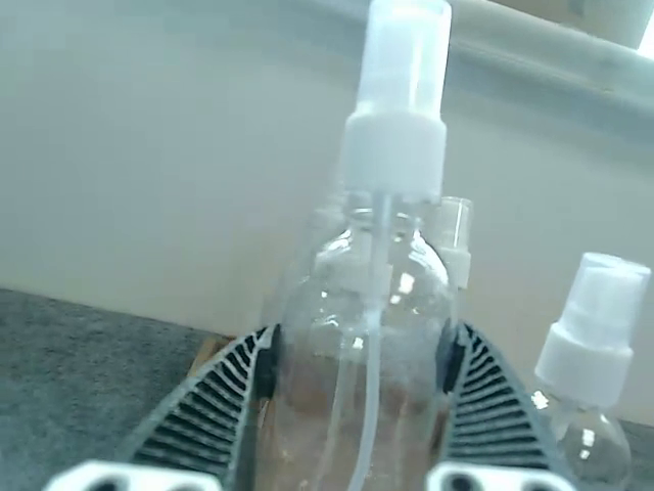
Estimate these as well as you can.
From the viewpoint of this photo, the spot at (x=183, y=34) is 0.310 meters away.
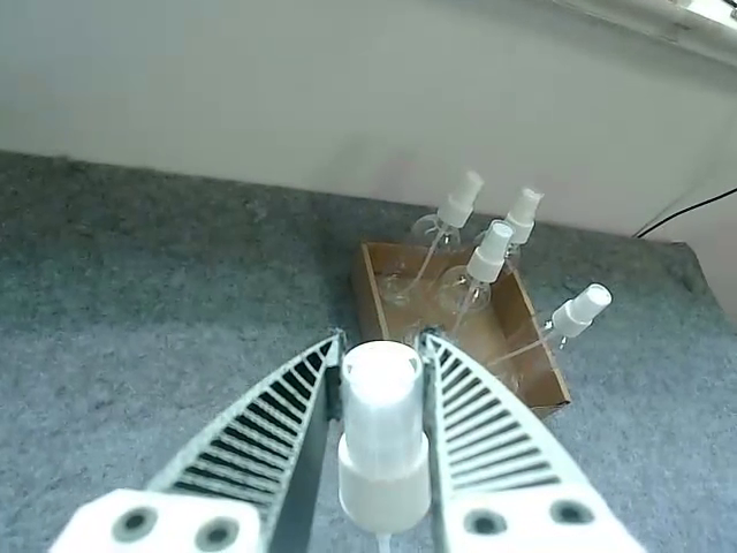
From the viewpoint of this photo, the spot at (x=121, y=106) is 0.420 meters away.
